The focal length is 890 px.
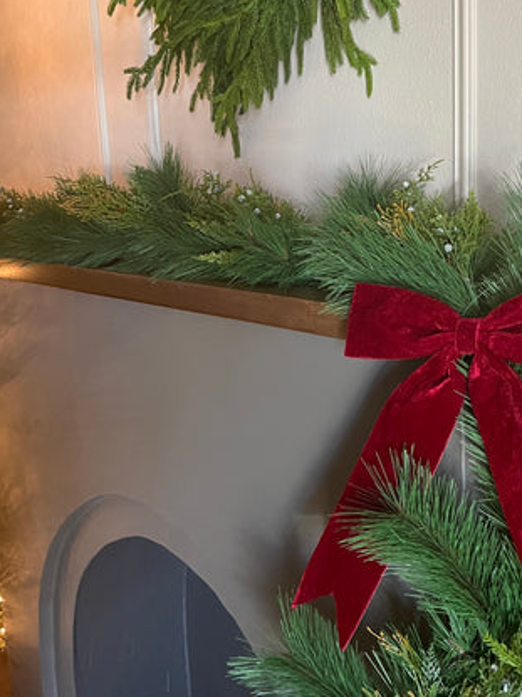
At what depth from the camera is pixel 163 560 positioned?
2058mm

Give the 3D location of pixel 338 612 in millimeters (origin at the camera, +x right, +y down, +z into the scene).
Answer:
(81, 273, 935)

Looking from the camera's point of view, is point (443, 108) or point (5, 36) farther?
point (5, 36)

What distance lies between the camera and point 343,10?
120cm

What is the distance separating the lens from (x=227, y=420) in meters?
1.31

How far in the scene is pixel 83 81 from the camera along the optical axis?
1.91 meters

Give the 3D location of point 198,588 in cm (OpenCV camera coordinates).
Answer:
(-14, 56, 214)

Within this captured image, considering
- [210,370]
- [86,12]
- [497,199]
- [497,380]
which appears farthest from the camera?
[86,12]

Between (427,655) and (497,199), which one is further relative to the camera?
(497,199)

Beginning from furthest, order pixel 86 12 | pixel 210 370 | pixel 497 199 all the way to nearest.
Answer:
1. pixel 86 12
2. pixel 210 370
3. pixel 497 199

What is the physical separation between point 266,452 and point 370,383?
0.25 meters

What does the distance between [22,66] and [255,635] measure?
57.6 inches

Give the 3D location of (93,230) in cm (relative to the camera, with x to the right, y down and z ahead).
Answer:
(-29, -20, 156)

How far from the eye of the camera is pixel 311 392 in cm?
115

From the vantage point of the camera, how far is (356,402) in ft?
3.55

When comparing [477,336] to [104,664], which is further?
[104,664]

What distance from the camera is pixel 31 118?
214 centimetres

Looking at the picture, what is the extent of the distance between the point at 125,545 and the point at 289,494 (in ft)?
2.70

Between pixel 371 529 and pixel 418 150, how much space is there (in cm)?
59

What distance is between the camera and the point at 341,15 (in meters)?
1.20

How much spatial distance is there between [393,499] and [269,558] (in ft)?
1.51

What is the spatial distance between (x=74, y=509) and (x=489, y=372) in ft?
3.71

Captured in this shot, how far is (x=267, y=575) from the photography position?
130 cm
